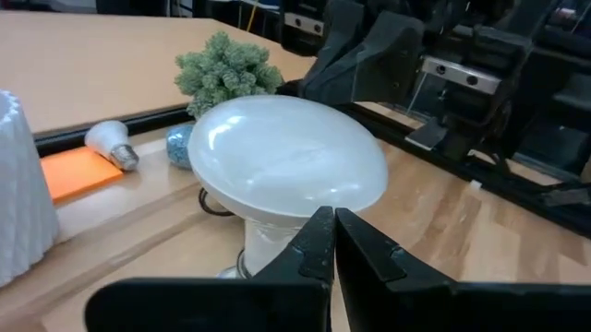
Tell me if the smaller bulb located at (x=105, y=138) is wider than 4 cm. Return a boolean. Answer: True
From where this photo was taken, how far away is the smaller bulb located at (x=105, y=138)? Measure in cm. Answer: 34.9 cm
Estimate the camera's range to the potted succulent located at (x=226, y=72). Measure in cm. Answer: 38.0 cm
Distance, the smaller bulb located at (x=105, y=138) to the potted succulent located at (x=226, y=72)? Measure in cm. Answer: 16.4 cm
